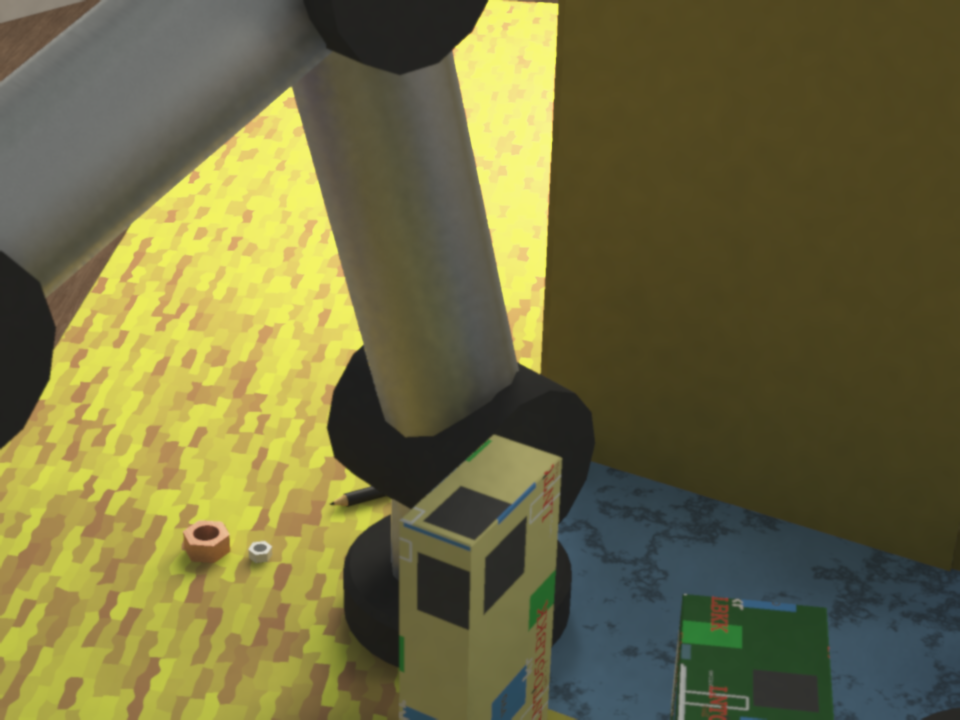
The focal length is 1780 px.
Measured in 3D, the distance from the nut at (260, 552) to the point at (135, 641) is 10.3 centimetres.
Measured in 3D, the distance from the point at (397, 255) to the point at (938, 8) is 33.3 centimetres.
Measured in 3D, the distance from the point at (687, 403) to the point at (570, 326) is 9.2 centimetres.
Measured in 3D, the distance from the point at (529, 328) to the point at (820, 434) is 31.9 centimetres.
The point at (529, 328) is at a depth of 138.2 centimetres.
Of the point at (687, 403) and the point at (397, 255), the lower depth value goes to the point at (397, 255).
